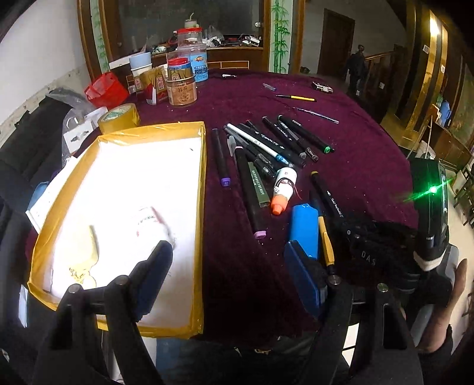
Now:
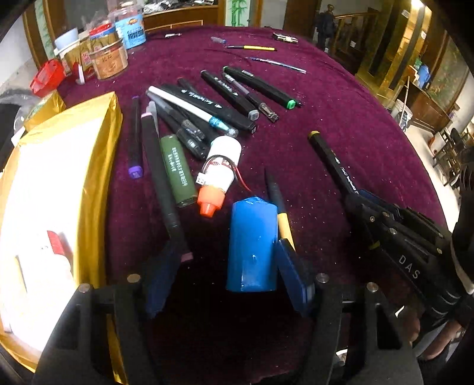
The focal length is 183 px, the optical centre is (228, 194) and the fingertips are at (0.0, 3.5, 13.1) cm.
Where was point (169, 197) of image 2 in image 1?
[253, 199]
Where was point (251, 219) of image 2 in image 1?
[304, 214]
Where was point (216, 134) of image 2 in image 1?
[280, 165]
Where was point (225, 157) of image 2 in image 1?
[289, 179]
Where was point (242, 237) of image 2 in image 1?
[299, 224]
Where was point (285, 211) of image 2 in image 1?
[322, 215]
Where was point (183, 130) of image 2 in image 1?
[259, 160]
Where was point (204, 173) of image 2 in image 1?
[278, 187]
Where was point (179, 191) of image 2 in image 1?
[259, 197]
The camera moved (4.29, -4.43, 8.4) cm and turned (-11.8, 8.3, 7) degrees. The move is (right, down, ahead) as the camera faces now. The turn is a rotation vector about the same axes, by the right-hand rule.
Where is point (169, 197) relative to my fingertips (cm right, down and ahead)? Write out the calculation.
In image 1: (253, 199)
Lens distortion: small
With the camera's turn undone = (253, 199) rotated by (11.8, -8.3, -7) degrees = (225, 160)
Shift in x = 225 − 169 = 56 px
Pixels from centre = 225 − 228 = -3 px
Depth = (focal length × move right − pixels from centre × move ahead) ÷ shift = (183 × 4.29 − (-3) × 8.4) ÷ 56 = (785.07 − (-25.2)) ÷ 56 = 810.27 ÷ 56 = 14.5 cm
Right of the camera ≈ -4.9 cm
Down from the camera ≈ 0.3 cm
Offset = (right, down, depth) − fingertips = (-4.9, 0.3, 14.5) − (0.0, 3.5, 13.1) = (-4.9, -3.2, 1.4) cm
Is that point where the fingertips would close? no
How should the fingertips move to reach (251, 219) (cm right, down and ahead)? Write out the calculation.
In image 1: (304, 214)
Lens distortion: small
With the camera's turn undone = (304, 214) rotated by (11.8, -8.3, -7) degrees = (274, 169)
Shift in y = 169 − 219 = -50 px
Pixels from centre = 169 − 194 = -25 px
Depth = (focal length × move down − pixels from centre × move ahead) ÷ shift = (183 × (-4.43) − (-25) × 8.4) ÷ (-50) = (-810.69 − (-210)) ÷ (-50) = -600.69 ÷ (-50) = 12.0 cm
Right of the camera = (x − centre x) × depth ÷ focal length = (251 − 228) × 12.0 ÷ 183 = 1.5 cm
Down from the camera = (y − centre y) × depth ÷ focal length = (219 − 194) × 12.0 ÷ 183 = 1.6 cm
Offset = (right, down, depth) − fingertips = (1.5, 1.6, 12.0) − (0.0, 3.5, 13.1) = (1.5, -1.9, -1.1) cm
Is that point where the fingertips would close? no
